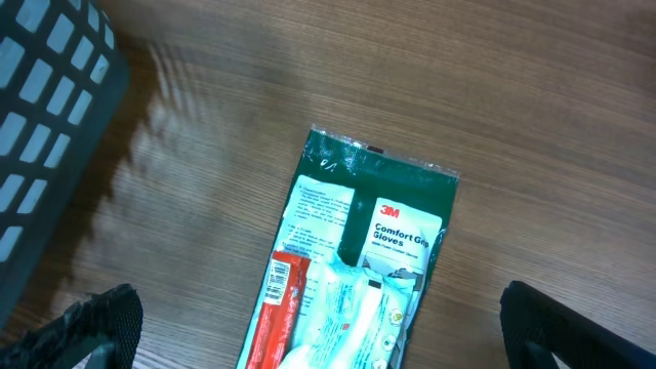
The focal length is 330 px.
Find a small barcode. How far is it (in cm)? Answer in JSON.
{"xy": [279, 271], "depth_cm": 26.3}
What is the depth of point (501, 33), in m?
0.332
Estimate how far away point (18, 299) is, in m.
0.275
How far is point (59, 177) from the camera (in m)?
0.259
